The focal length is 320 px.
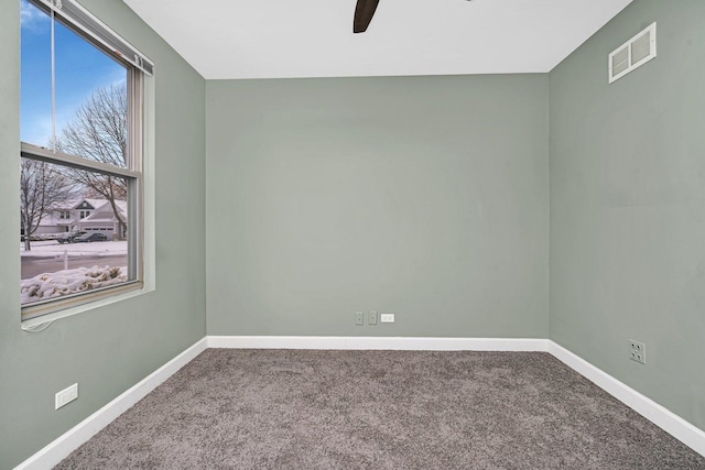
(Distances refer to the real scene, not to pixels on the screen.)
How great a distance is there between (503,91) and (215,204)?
3.00 metres

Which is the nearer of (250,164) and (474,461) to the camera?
(474,461)

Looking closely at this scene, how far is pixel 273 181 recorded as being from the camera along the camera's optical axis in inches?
125

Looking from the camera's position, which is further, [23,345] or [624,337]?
[624,337]

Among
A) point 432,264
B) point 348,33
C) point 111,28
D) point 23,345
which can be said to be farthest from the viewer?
point 432,264

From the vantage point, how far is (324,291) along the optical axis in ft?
10.5

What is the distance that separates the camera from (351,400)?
221cm

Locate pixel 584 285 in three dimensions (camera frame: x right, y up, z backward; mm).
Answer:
(1883, -411, -2623)

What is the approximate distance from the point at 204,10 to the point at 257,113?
104cm

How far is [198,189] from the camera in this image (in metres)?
3.07

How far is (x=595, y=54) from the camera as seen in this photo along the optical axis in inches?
97.0

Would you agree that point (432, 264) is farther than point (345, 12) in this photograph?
Yes

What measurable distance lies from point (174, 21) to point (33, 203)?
5.13ft

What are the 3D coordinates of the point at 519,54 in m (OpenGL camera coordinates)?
(1.42, 1.53, -2.74)

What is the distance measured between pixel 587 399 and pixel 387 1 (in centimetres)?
300

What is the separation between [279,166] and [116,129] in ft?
4.35

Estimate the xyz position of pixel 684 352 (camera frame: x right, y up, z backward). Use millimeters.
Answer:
(1852, -657, -1802)

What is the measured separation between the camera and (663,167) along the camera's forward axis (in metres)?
1.92

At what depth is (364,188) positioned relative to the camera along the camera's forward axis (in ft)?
10.3

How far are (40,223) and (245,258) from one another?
166 cm

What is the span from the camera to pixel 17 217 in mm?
1451

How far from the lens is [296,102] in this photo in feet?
10.4

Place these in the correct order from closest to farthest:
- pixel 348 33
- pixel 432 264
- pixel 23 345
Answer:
1. pixel 23 345
2. pixel 348 33
3. pixel 432 264
